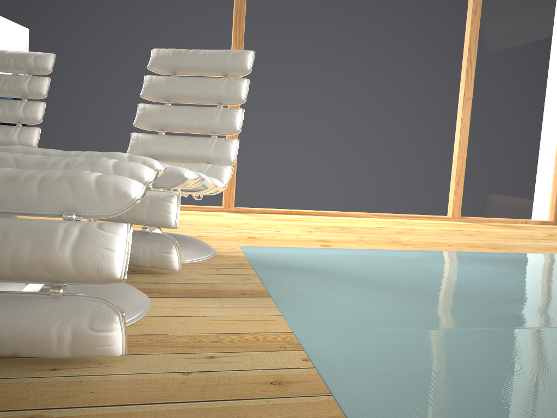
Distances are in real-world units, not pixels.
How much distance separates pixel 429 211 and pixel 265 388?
3.25 metres

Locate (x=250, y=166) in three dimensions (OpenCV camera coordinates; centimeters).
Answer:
(-21, -21, 360)

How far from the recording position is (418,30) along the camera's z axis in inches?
148

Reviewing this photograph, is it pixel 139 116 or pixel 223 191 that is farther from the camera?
pixel 223 191

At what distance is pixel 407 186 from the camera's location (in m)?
3.89

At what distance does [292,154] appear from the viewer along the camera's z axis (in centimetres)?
366

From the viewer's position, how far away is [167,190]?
2.04 meters

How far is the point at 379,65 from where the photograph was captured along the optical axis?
147 inches

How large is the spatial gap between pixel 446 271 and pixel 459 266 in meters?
0.15

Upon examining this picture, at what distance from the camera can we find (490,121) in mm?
3982

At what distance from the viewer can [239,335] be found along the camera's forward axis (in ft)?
4.02

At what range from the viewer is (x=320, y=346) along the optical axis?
1190 millimetres

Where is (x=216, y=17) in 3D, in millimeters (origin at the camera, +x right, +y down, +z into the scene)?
(-445, -1264, 3448)

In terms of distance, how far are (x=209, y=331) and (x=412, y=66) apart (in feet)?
10.3

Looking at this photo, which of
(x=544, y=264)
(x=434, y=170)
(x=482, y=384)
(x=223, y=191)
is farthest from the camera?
(x=434, y=170)

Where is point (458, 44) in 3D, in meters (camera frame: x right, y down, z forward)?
(1.44, -1.20, 3.85)

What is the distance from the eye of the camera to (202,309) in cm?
140

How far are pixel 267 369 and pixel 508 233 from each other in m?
2.96

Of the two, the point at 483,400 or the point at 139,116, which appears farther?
the point at 139,116

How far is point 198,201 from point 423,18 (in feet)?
7.37

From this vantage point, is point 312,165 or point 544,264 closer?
point 544,264

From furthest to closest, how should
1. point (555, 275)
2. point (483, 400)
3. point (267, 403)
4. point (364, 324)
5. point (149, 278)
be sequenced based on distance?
point (555, 275), point (149, 278), point (364, 324), point (483, 400), point (267, 403)

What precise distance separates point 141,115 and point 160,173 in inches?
43.0
